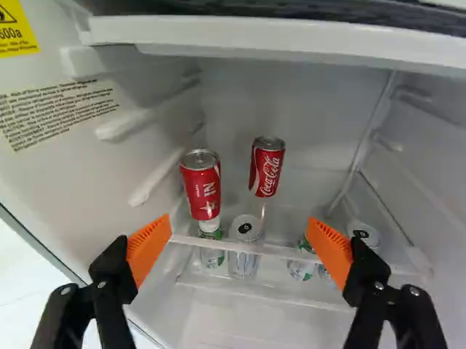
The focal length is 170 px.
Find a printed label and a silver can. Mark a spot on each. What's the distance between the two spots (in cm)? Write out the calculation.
Printed label: at (62, 113), depth ≈ 12.0 cm
Silver can: at (242, 266), depth ≈ 32.7 cm
Difference across the image ≈ 24.7 cm
Depth difference = 32.7 - 12.0 = 20.7 cm
Total distance = √(difference across the image² + depth difference²) = √(24.7² + 20.7²) = 32.2 cm
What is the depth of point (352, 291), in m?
0.112
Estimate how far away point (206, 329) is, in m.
0.447
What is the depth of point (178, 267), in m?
0.372
